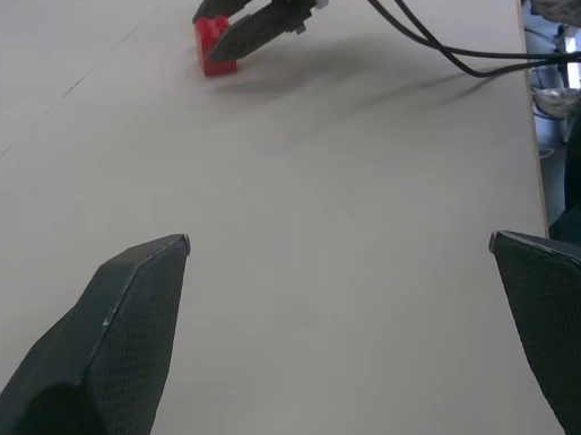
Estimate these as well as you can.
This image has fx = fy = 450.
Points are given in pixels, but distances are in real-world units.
Query: Measure the straight-line distance from the point at column 85, row 321 to the point at column 574, row 330.
Result: roughly 7.8 centimeters
Query: Next: the point at column 512, row 0 or the point at column 574, row 330, which is closer to the camera?
Result: the point at column 574, row 330
Query: Find the real distance, not the image one, between the point at column 575, row 360 and the point at column 512, row 0.
Result: roughly 51.9 centimeters
Query: Compared with the point at column 182, row 92, is the point at column 575, row 360 farther from the camera? Return a boolean.
Result: false
Query: Is the point at column 365, row 80 nearer than 90 centimeters to the camera or not? Return a boolean.
Result: true
Query: Not the pixel distance, the real one: how far is the point at column 365, row 80 from the point at column 182, row 92?
Result: roughly 15.7 centimeters
Query: What's the depth to the point at column 85, row 321?
Result: roughly 6.4 centimeters
Query: What's the z-distance of the point at column 105, row 299 from the camera?
Result: roughly 6.8 centimeters
